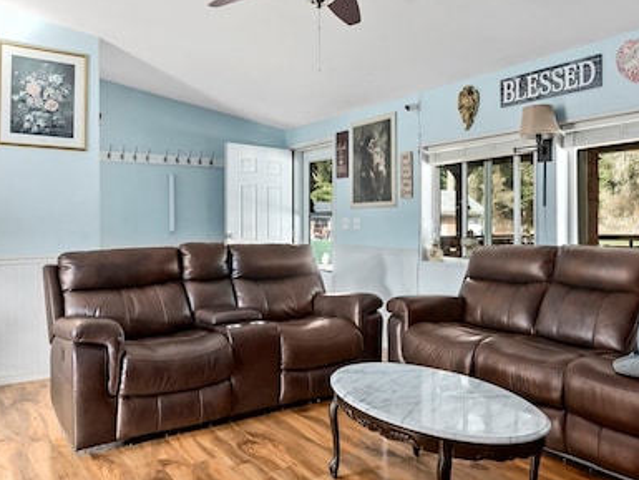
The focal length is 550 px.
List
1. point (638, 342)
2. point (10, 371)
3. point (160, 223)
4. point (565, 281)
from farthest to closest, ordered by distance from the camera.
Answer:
point (160, 223) > point (10, 371) > point (565, 281) > point (638, 342)

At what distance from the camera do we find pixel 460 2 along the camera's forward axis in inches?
126

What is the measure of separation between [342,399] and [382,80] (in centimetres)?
311

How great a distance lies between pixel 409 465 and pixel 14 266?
10.7ft

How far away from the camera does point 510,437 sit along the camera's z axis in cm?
181

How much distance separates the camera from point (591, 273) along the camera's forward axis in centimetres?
311

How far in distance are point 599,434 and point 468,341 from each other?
788 mm

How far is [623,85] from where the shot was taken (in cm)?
332

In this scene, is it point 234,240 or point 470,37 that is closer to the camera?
point 470,37

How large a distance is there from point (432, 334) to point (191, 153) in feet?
12.9

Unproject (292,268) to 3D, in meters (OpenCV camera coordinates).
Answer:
(-0.20, 0.21, 4.17)

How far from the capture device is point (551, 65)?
3.71 metres

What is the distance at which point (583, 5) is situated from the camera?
3.01m

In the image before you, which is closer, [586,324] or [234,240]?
[586,324]

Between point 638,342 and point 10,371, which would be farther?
point 10,371

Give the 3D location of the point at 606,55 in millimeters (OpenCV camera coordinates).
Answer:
(1812, -1163, 3393)

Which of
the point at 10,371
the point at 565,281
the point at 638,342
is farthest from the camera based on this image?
the point at 10,371

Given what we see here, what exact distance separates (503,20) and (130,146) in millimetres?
3993

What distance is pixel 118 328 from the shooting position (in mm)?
2865

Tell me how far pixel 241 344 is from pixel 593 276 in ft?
6.72

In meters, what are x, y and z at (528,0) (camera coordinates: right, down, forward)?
(1.19, -1.36, 3.06)

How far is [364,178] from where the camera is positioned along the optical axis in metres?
5.40

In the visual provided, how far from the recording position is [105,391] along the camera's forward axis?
2826mm
